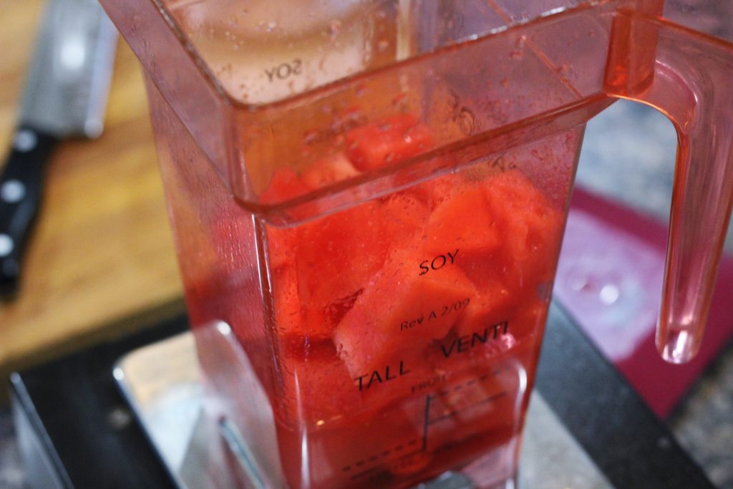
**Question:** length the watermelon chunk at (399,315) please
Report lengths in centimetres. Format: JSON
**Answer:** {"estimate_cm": 4.6}

